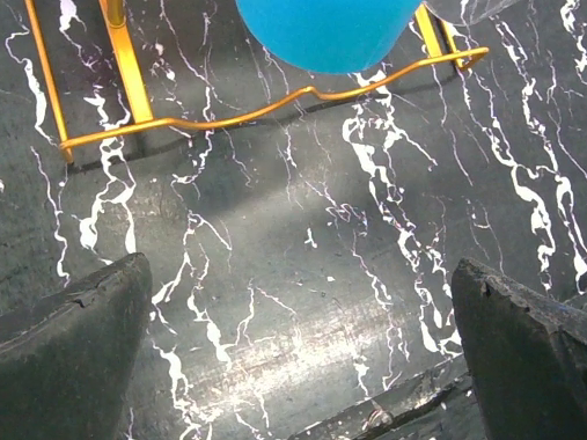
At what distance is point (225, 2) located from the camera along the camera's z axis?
398 mm

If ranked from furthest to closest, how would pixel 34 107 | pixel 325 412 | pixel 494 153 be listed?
pixel 494 153, pixel 325 412, pixel 34 107

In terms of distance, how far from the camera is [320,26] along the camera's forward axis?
0.194m

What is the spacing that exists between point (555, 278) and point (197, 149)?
13.36 inches

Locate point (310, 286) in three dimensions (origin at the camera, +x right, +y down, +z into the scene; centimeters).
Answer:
(1.4, 5.1, 38.6)

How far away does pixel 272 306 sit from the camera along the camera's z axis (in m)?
0.376

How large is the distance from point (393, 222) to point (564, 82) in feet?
0.817

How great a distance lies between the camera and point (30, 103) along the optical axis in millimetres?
347

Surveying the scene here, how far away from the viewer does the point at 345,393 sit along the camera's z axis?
383 mm

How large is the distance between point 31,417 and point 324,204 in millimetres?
323

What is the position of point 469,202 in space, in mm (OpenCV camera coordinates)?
(156, -16, 438)

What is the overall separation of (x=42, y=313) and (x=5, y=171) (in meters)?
0.282

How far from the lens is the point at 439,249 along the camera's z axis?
42.3 cm

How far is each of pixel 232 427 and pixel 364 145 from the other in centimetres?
24.0

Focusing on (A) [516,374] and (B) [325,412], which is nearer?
(A) [516,374]

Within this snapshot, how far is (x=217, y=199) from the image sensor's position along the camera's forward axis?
1.229ft

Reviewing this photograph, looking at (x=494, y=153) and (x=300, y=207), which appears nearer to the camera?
(x=300, y=207)

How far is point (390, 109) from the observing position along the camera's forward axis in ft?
1.404

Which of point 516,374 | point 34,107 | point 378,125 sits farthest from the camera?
point 378,125

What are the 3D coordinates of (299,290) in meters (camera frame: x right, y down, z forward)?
(0.005, 0.053, 0.384)

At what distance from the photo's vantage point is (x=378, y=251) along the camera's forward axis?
406 mm

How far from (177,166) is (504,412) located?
0.303m

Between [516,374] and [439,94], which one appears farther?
[439,94]
